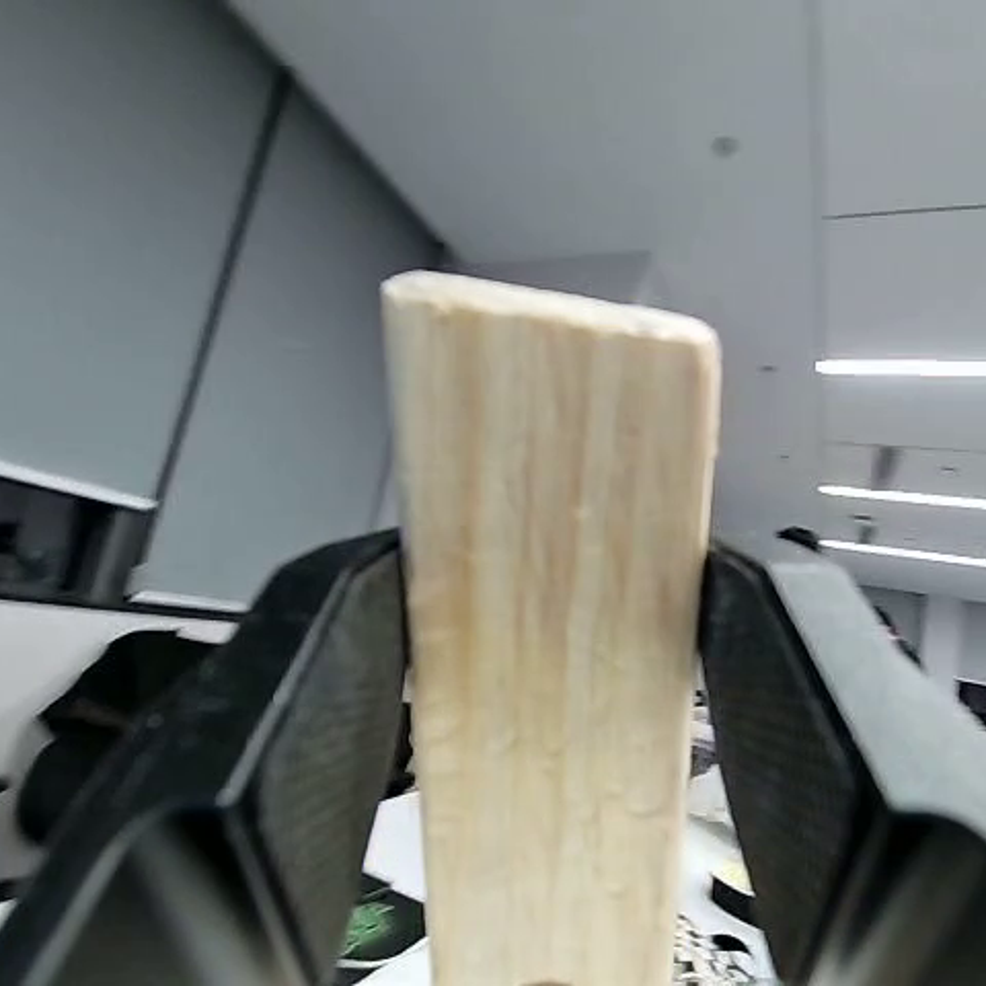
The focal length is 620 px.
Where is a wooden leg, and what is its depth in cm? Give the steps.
Location: (555, 415)
Opposite edges: (411, 629), (695, 629)
Size in the image = 695 − 411 = 284 px
Actual size ≈ 4.0 cm
Depth = focal length × actual size / size in the image = 620 × 4.0 / 284 = 8.7 cm
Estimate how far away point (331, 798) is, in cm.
6.5
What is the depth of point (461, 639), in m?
0.087
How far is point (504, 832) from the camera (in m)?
0.094
